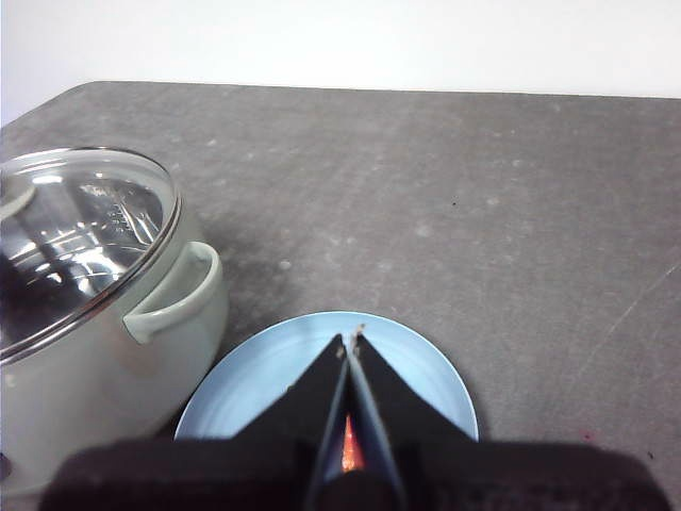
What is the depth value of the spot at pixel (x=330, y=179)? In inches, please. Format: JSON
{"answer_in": 23.1}

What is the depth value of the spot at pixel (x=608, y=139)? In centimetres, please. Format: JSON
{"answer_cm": 57.8}

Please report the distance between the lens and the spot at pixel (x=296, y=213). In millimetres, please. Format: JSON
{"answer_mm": 542}

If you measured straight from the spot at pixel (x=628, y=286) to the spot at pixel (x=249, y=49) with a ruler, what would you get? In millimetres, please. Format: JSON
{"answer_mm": 679}

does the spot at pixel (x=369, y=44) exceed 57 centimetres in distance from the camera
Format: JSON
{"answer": true}

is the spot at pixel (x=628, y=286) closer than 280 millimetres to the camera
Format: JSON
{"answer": false}

